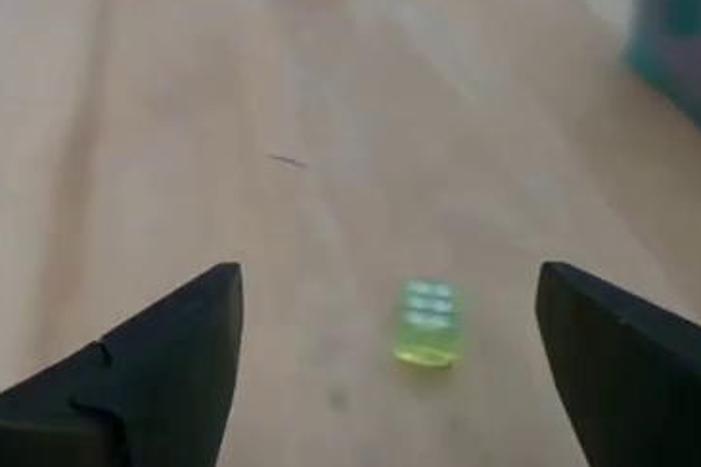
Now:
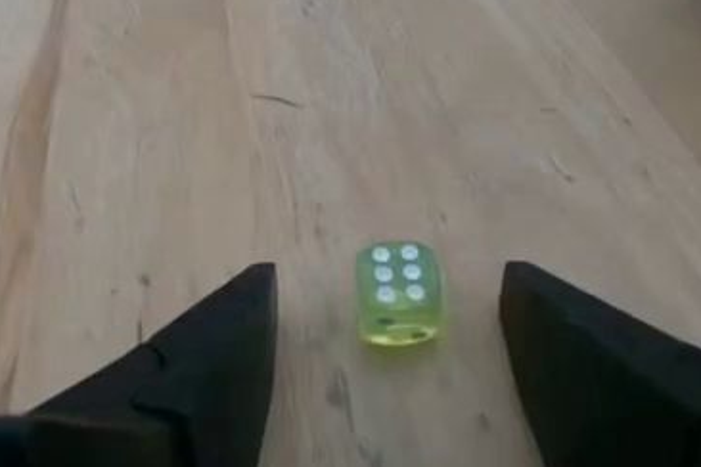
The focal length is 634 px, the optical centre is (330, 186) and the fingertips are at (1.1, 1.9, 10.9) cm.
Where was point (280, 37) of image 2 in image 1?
[287, 108]
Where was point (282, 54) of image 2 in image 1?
[289, 123]
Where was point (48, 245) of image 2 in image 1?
[95, 274]
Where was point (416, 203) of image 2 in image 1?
[401, 250]
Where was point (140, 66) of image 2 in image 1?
[168, 126]
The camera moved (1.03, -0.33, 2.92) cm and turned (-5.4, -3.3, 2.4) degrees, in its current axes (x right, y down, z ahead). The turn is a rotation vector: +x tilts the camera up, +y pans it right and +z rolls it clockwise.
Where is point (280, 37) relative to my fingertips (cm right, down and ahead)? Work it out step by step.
In image 1: (287, 108)
Lens distortion: small
Corrected for the turn = (287, 108) rotated by (5.4, 3.3, -2.4) degrees = (319, 48)
Disparity in x = 319 − 280 = 39 px
Pixels from centre = 319 − 330 = -11 px
Depth = (focal length × move right − pixels from centre × move ahead) / disparity = (634 × 1.03 − (-11) × 2.92) / 39 = (653.02 − (-32.12)) / 39 = 685.14 / 39 = 17.6 cm
Right of the camera = (x − centre x) × depth / focal length = (280 − 330) × 17.6 / 634 = -1.4 cm
Down from the camera = (y − centre y) × depth / focal length = (37 − 186) × 17.6 / 634 = -4.1 cm
From the fingertips = (right, down, depth) − fingertips = (-1.4, -4.1, 17.6) − (1.1, 1.9, 10.9) = (-2.5, -6.0, 6.7) cm
If I closed now, would that point be between the fingertips? no
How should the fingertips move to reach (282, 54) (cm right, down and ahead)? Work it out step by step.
In image 1: (289, 123)
Lens distortion: small
Corrected for the turn = (289, 123) rotated by (5.4, 3.3, -2.4) degrees = (321, 63)
Disparity in x = 321 − 282 = 39 px
Pixels from centre = 321 − 330 = -9 px
Depth = (focal length × move right − pixels from centre × move ahead) / disparity = (634 × 1.03 − (-9) × 2.92) / 39 = (653.02 − (-26.28)) / 39 = 679.3 / 39 = 17.4 cm
Right of the camera = (x − centre x) × depth / focal length = (282 − 330) × 17.4 / 634 = -1.3 cm
Down from the camera = (y − centre y) × depth / focal length = (54 − 186) × 17.4 / 634 = -3.6 cm
From the fingertips = (right, down, depth) − fingertips = (-1.3, -3.6, 17.4) − (1.1, 1.9, 10.9) = (-2.4, -5.5, 6.5) cm
If I closed now, would that point be between the fingertips? no
